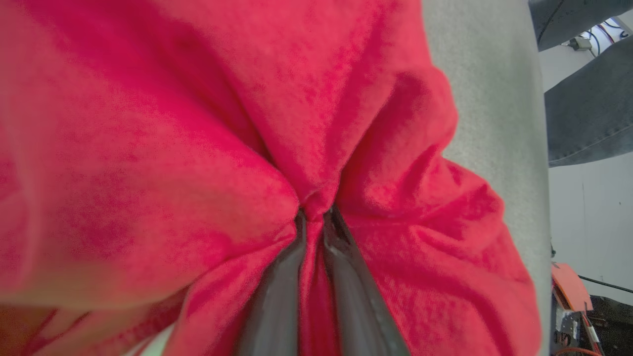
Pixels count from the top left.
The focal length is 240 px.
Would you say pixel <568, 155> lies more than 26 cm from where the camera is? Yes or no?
Yes.
